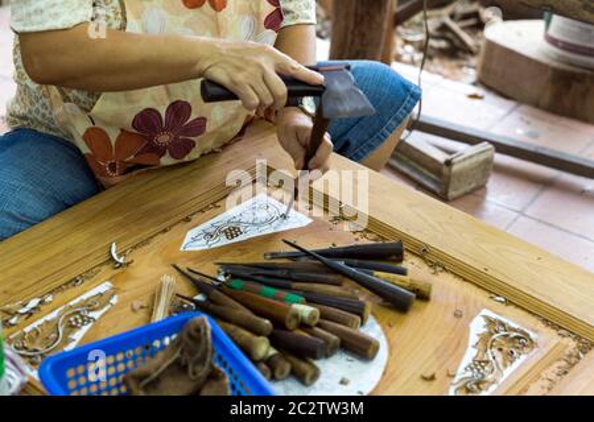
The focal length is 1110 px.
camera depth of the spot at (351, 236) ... 1.555 meters.
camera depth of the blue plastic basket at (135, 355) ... 1.285 meters.
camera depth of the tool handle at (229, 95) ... 1.426 meters.
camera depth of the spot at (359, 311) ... 1.381 meters.
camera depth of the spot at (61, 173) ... 1.631 meters.
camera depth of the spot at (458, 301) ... 1.446 meters.
